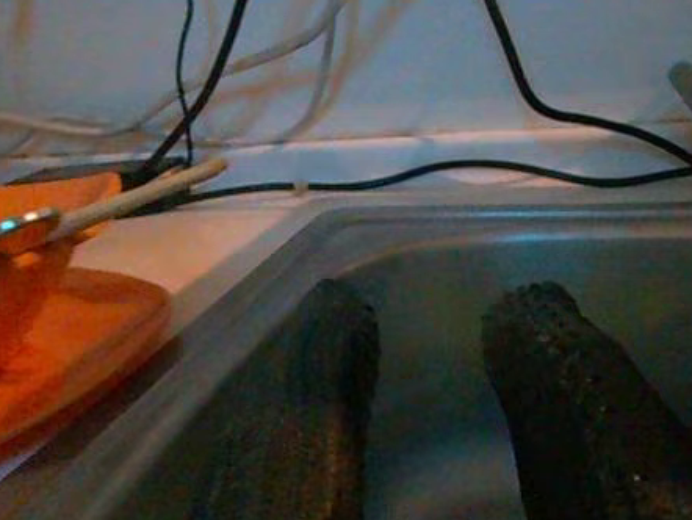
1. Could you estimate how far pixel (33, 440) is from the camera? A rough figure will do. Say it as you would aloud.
twenty centimetres
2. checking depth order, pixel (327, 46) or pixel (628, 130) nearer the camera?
pixel (628, 130)
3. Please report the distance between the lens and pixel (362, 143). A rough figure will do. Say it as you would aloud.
forty-seven centimetres
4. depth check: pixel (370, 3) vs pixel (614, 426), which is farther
pixel (370, 3)
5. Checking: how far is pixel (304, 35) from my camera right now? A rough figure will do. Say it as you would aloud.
forty-five centimetres
